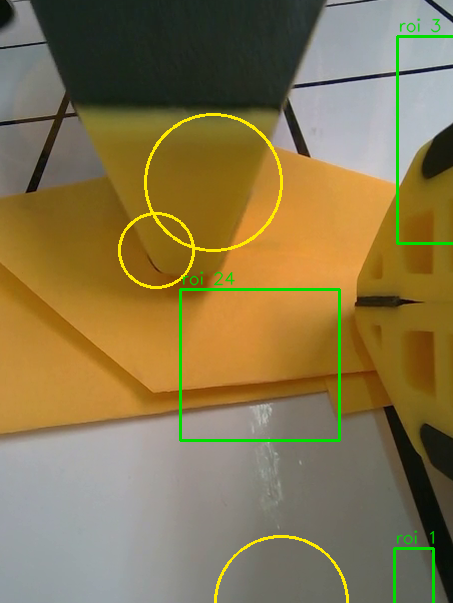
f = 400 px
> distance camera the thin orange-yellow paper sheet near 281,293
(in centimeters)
10.2 centimetres
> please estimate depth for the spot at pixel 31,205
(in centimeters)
13.5 centimetres
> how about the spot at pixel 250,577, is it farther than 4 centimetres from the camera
Yes
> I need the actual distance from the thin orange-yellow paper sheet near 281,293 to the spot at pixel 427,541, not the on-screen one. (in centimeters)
6.0 centimetres
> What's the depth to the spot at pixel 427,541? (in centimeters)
6.7 centimetres
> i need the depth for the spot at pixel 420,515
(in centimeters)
7.0 centimetres
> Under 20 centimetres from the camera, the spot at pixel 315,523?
Yes
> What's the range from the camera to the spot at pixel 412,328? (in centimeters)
6.7 centimetres
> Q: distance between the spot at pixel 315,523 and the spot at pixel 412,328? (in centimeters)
3.9 centimetres
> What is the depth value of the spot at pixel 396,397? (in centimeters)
7.1 centimetres
